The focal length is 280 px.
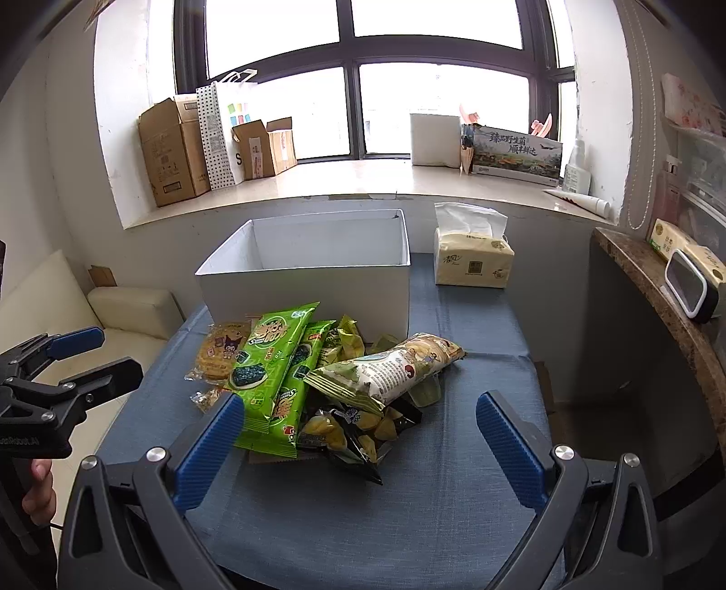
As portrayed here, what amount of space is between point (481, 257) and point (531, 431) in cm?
40.5

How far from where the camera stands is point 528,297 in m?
0.590

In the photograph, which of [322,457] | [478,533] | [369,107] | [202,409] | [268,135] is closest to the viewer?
[478,533]

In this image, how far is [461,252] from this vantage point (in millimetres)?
428

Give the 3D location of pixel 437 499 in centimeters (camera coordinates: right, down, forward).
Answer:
(7.4, 17.2, 21.0)

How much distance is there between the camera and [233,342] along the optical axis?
328 millimetres

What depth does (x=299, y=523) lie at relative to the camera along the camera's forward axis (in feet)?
0.656

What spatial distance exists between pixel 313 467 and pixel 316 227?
39.4 centimetres

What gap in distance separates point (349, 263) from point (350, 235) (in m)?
0.057

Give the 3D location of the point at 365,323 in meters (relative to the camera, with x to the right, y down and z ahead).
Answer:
(0.009, 0.012, 0.359)

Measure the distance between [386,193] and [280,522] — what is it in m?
0.557

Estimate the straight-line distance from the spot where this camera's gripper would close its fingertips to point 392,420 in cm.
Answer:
14.3

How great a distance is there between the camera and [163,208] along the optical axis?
77.8 centimetres

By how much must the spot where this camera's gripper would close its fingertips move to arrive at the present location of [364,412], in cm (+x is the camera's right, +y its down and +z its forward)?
(0.5, 5.4, 11.7)

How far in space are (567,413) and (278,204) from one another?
1.195m

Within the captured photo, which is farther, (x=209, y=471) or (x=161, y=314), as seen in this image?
(x=161, y=314)

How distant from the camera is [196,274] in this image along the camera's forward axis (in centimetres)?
33.2

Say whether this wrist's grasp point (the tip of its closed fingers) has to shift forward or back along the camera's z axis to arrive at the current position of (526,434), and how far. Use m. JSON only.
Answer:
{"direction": "back", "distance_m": 0.056}

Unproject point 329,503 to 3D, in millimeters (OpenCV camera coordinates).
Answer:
(-27, 177, 216)

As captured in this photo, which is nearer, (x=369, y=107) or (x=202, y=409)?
(x=202, y=409)

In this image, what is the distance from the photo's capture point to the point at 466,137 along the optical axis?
668 mm

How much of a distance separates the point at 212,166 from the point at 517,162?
38.89 inches

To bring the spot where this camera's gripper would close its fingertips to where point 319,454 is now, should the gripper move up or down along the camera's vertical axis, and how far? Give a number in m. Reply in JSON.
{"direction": "down", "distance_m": 0.101}

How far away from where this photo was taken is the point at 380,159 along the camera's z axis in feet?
3.057

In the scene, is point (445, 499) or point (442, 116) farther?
point (442, 116)

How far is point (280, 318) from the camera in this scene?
0.298 metres

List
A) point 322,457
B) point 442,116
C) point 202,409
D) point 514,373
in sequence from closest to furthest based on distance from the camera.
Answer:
point 322,457, point 202,409, point 514,373, point 442,116
